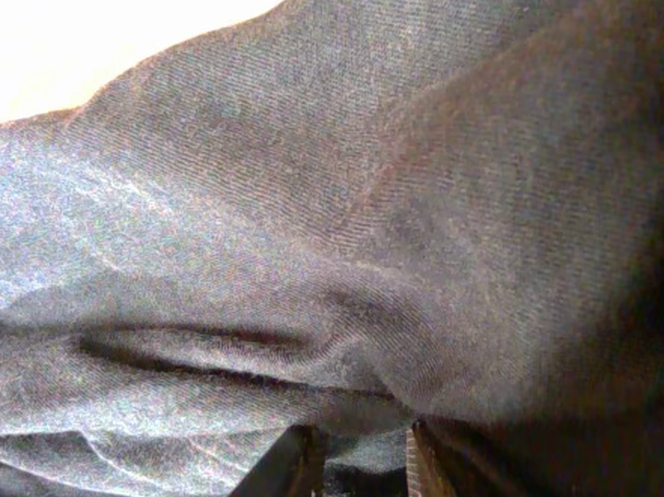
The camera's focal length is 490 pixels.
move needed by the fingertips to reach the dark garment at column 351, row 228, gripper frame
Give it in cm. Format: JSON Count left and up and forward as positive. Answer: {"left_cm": 0.2, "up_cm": 4.2, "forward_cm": 0.6}
